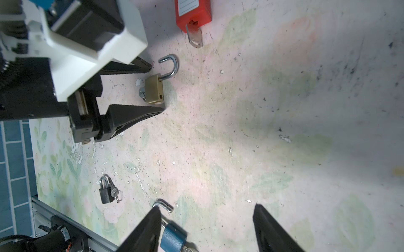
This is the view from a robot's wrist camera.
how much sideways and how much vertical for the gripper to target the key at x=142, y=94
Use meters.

The sideways and vertical offset from the gripper's axis to the key at x=142, y=94 is 0.098 m left and 0.036 m up.

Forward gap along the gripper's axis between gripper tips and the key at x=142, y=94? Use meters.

Looking down the gripper's axis, the fingertips are behind the key at x=142, y=94 by 0.168 m.

